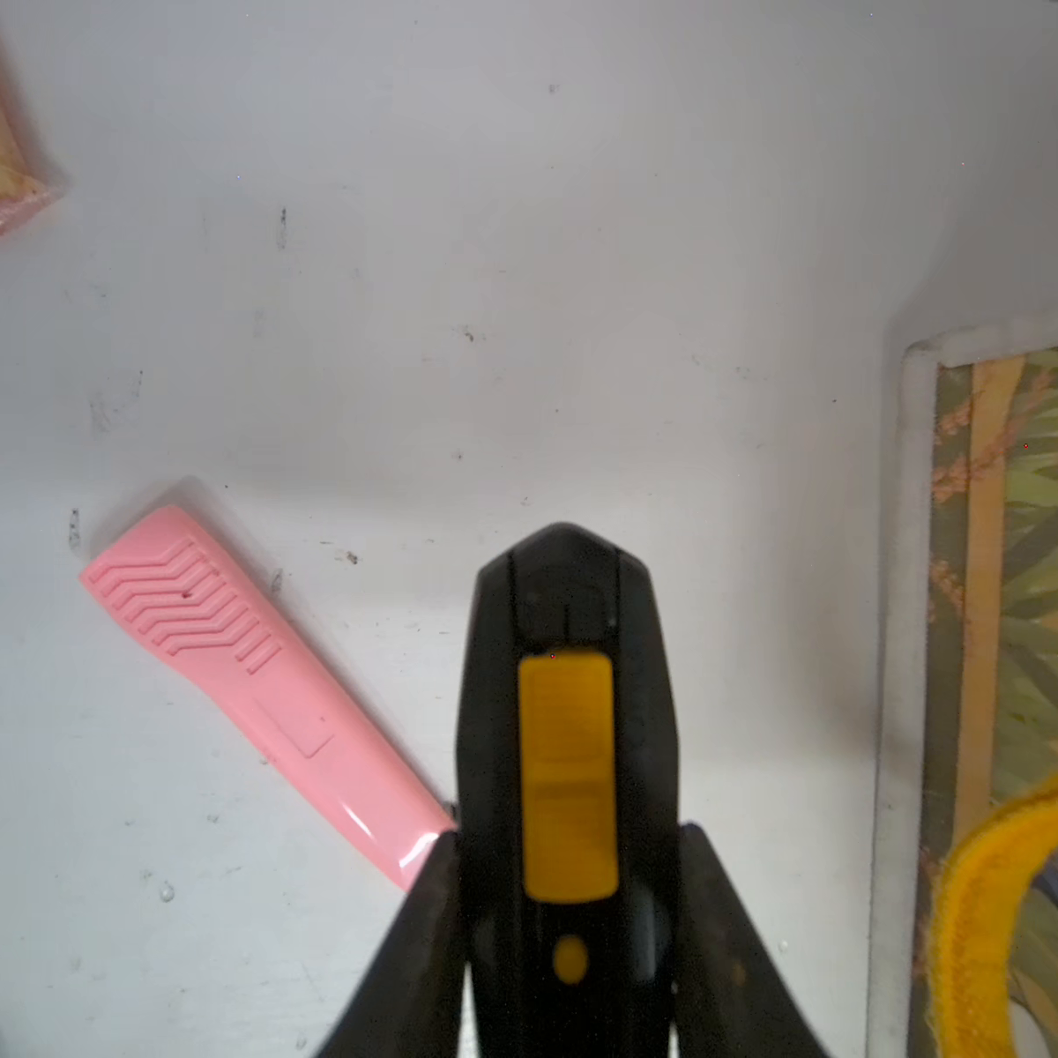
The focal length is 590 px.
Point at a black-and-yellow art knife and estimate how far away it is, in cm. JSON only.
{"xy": [563, 722], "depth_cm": 8.0}
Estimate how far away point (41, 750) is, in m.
0.181
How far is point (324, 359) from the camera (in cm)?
20.8
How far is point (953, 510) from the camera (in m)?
0.224
